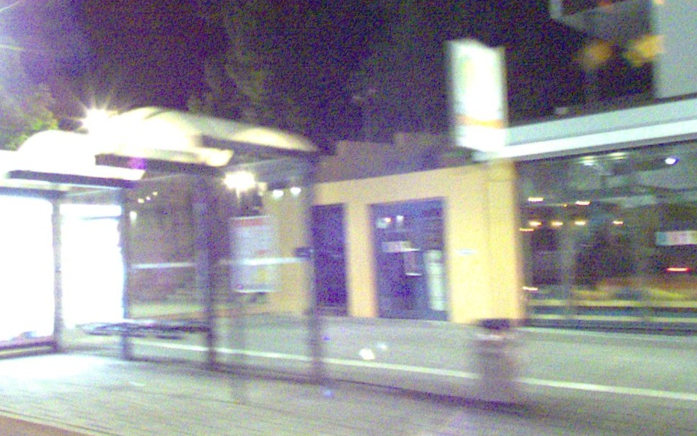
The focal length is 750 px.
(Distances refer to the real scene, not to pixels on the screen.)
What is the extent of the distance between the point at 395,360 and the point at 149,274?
10.7m

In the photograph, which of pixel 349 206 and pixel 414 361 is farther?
pixel 349 206

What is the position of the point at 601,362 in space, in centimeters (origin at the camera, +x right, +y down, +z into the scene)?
(288, 165, 950)

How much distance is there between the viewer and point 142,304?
1757 centimetres

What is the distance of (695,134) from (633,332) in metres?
2.93

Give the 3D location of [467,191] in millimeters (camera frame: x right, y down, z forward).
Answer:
(1993, -448, 13704)

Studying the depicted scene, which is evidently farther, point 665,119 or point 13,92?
point 13,92

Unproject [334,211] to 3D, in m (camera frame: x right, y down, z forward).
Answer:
(-0.35, -0.16, 17.54)

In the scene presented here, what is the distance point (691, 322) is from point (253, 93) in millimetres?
17602

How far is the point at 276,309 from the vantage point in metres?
16.2

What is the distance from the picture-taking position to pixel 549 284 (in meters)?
13.4

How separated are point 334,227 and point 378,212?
2816 millimetres

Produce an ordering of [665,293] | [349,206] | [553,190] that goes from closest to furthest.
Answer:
[665,293], [553,190], [349,206]

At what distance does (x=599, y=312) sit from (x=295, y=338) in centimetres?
483

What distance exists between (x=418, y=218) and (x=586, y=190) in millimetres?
4273

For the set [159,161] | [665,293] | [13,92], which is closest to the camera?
[159,161]

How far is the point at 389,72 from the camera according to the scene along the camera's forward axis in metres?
21.2

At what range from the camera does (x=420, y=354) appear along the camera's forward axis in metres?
10.2

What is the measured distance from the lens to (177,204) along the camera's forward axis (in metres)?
19.8

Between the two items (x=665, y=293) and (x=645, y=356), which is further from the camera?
(x=665, y=293)

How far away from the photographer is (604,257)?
16.4 metres

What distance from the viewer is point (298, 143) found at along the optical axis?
26.6 feet

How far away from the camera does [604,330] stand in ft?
41.3
